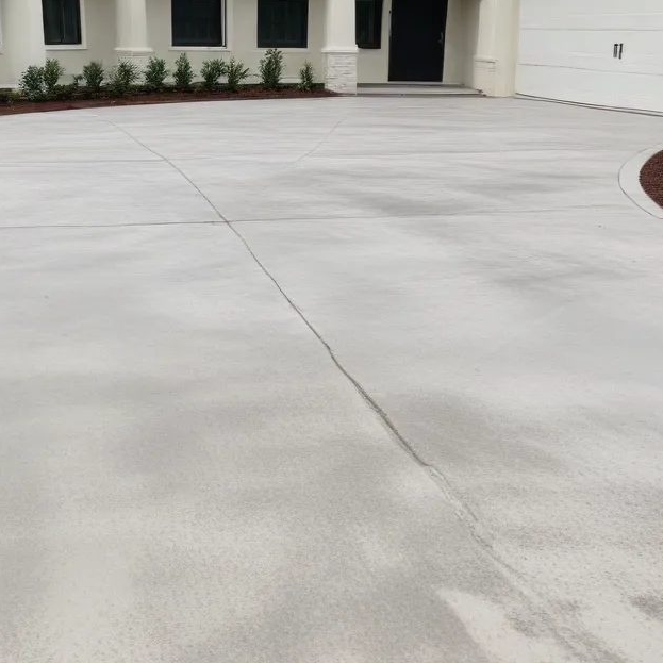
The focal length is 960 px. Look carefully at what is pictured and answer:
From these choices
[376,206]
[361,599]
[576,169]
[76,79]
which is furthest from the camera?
[76,79]

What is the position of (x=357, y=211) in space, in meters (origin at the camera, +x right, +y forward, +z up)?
(0.21, 8.16, 1.02)

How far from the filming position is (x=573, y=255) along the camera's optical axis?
22.5 ft

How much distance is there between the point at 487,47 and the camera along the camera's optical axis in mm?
19921

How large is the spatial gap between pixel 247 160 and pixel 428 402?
696 centimetres

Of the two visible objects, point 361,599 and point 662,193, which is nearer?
point 361,599

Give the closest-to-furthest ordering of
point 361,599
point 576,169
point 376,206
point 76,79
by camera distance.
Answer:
1. point 361,599
2. point 376,206
3. point 576,169
4. point 76,79

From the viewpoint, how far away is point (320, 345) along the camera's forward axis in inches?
195

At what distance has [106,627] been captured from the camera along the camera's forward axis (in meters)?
2.70

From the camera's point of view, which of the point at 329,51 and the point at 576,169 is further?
the point at 329,51

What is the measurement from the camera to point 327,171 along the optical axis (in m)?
10.1

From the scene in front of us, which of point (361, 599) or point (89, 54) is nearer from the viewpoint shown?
point (361, 599)

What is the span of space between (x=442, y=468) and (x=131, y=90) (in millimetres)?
17019

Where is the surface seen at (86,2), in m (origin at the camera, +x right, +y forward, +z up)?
(-5.07, 19.49, 6.82)

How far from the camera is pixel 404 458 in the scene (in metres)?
3.77

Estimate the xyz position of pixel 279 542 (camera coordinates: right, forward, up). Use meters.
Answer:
(-0.17, 3.16, -0.69)

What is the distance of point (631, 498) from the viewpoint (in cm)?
353

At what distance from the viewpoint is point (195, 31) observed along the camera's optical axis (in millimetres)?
20403

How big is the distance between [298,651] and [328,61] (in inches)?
730

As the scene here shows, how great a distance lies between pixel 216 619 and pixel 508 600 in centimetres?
86

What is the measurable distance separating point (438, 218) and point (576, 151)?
4.46 meters

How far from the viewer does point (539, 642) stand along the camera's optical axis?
2.71m

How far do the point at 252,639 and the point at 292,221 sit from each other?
5.33m
